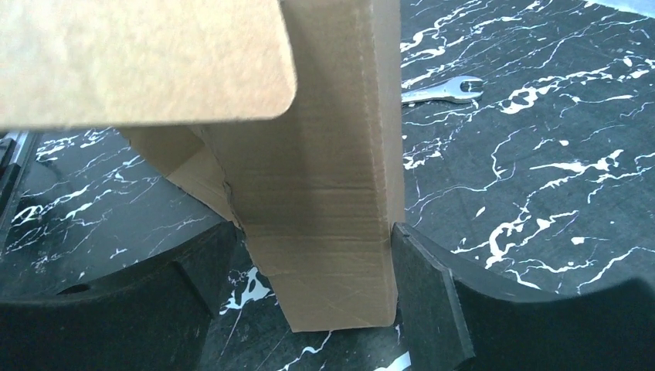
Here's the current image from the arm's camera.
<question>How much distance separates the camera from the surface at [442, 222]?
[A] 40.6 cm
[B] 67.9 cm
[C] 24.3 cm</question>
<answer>C</answer>
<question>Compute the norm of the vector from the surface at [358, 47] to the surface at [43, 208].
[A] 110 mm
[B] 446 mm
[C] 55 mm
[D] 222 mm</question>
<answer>B</answer>
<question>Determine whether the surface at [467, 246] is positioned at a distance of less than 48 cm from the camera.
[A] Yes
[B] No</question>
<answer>A</answer>
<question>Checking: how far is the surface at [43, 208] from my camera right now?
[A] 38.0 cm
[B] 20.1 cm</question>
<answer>A</answer>
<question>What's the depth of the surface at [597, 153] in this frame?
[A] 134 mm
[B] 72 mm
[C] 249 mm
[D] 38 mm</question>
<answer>C</answer>
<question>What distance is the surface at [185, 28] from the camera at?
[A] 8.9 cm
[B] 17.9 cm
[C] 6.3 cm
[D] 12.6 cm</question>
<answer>C</answer>
